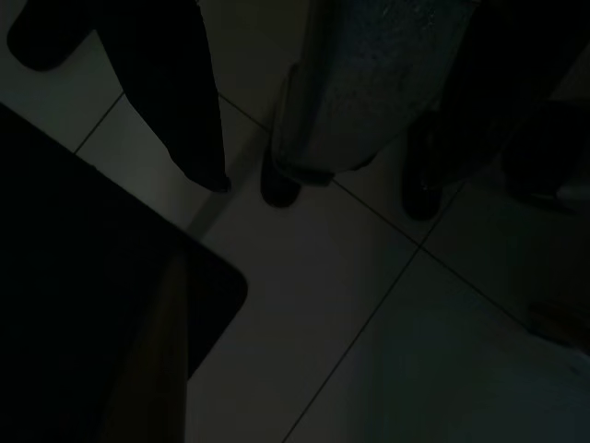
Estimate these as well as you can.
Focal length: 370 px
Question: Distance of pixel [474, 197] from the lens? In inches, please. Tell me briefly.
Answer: It's roughly 26.2 inches from the lens.

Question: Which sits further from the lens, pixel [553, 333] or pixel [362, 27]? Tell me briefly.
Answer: The farther one is pixel [553, 333].

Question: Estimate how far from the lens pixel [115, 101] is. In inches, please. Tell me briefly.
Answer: Pixel [115, 101] sits about 24.2 inches away.

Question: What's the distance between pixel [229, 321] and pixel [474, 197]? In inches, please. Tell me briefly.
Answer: Around 19.5 inches.

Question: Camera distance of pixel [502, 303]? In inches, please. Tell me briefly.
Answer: 26.5 inches or so.

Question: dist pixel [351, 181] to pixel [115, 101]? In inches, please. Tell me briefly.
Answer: About 16.8 inches apart.

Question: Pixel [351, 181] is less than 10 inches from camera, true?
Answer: No

